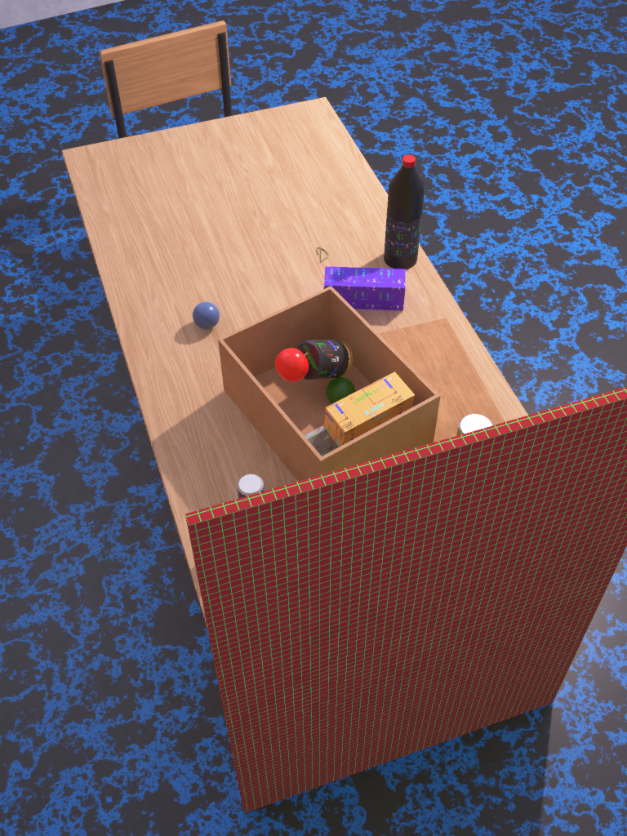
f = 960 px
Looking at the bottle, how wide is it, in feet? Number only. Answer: 0.3
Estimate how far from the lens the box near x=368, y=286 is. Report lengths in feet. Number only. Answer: 7.6
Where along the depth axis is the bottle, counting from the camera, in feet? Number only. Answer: 7.7
